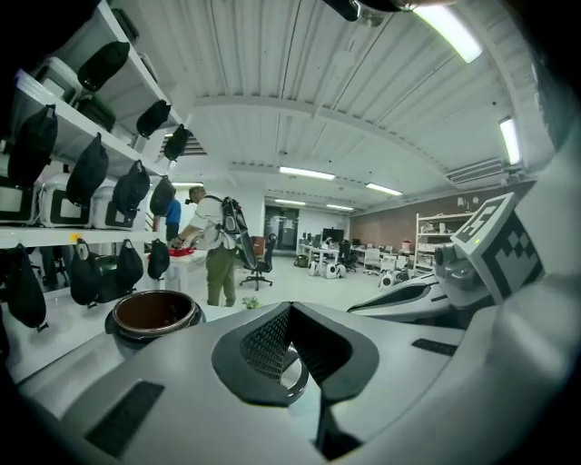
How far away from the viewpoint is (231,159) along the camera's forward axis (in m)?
3.129

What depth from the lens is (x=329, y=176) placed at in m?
2.875

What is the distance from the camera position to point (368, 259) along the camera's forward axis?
448.1 cm

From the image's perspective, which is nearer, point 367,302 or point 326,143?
point 367,302

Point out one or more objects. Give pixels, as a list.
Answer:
- pot (155, 313)

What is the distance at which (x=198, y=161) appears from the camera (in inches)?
127.78

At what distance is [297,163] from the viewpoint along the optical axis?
321.3 cm

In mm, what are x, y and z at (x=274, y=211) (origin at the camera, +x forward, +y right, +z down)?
(5117, -530, -879)

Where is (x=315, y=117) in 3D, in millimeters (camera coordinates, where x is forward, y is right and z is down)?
(1540, 368, -1609)

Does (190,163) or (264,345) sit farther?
(190,163)

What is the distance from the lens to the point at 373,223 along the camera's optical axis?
4.826 meters

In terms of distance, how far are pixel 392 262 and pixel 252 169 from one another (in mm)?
4971

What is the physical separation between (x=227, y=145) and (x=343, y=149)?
2.442m

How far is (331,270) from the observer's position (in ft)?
12.369

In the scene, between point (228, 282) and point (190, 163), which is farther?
point (190, 163)

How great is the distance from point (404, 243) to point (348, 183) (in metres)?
2.651

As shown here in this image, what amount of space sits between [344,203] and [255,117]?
4365 millimetres

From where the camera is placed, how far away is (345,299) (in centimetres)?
235.1
